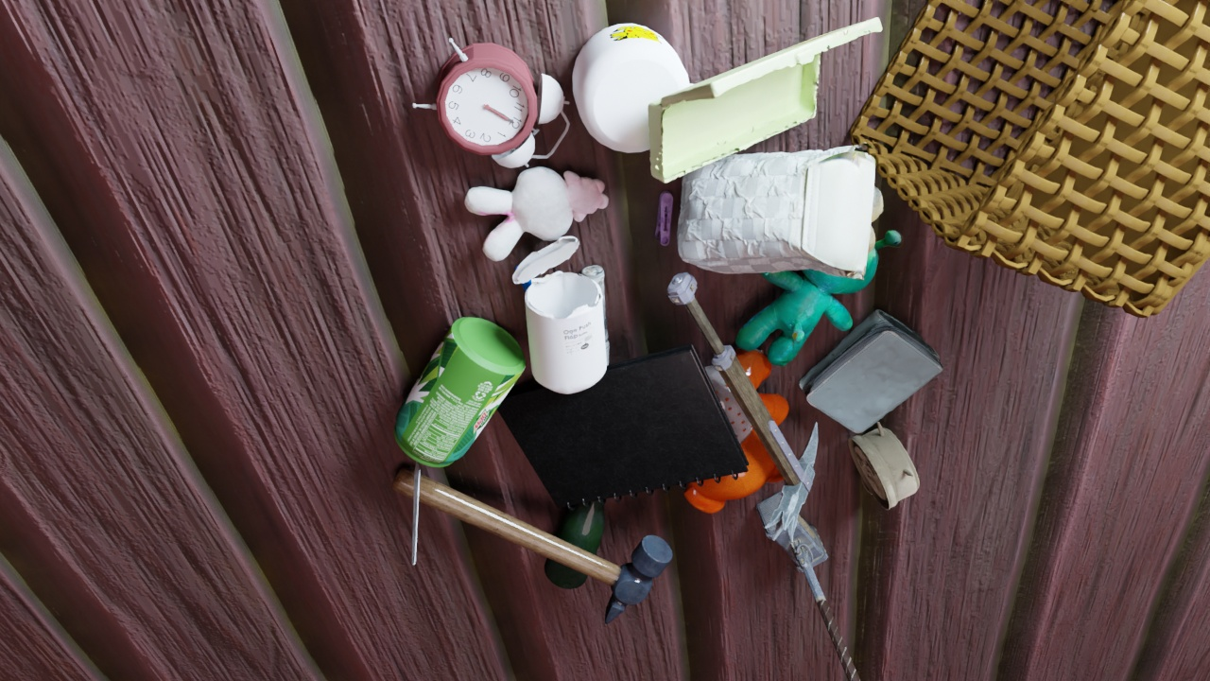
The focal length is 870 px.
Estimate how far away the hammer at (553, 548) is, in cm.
99.5
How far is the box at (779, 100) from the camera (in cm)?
70.1
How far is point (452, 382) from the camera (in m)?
0.835
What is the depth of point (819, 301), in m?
0.832
